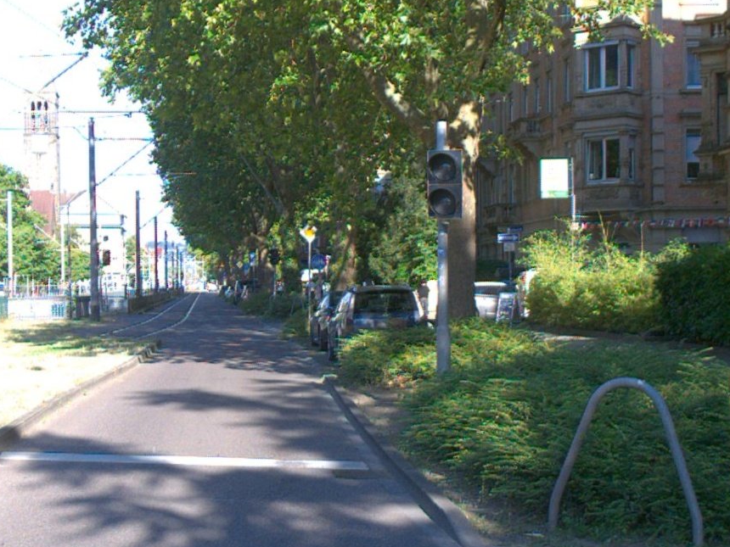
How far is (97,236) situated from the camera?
54.1 m

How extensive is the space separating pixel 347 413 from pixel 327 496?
607 centimetres

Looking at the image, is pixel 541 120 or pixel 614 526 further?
pixel 541 120

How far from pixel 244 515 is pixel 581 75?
49.9 meters

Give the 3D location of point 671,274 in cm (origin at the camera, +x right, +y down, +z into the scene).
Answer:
(633, 2, 2927)

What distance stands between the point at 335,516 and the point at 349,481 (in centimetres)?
156

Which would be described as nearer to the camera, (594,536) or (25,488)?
(594,536)

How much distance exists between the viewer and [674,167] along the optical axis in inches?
2229

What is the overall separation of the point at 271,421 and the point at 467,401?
3548 mm

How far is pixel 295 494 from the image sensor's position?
10.2m

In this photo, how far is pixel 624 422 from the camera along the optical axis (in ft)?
31.5

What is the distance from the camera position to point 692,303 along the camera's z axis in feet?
92.4

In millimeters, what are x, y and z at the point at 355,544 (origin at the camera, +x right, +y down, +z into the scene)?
(-59, 1552, 8241)

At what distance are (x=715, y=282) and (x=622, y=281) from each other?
23.1 feet

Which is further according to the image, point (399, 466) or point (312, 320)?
point (312, 320)

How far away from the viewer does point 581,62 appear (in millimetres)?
57294

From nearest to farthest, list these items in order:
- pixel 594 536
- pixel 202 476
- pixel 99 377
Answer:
pixel 594 536, pixel 202 476, pixel 99 377

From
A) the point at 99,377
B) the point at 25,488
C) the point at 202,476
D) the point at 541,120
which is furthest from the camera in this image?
the point at 541,120

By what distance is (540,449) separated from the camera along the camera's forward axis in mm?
9190

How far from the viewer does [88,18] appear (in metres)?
20.8

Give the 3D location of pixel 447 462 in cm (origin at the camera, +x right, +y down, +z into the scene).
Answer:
(72, 158, 1208)

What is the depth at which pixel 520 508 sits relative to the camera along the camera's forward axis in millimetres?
9602

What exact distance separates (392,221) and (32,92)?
41795 mm
